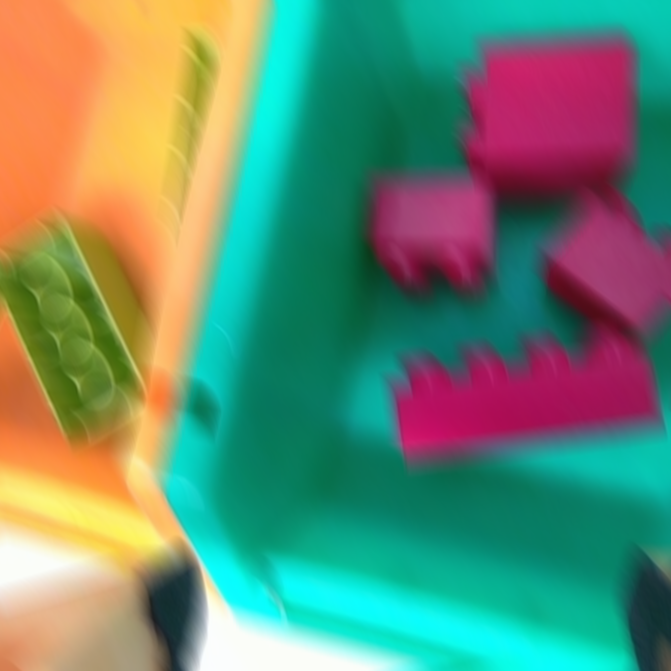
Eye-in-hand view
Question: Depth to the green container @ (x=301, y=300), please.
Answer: 0.134 metres

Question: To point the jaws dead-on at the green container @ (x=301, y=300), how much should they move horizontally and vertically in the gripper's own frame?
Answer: left: 0.024 metres; up: 0.028 metres

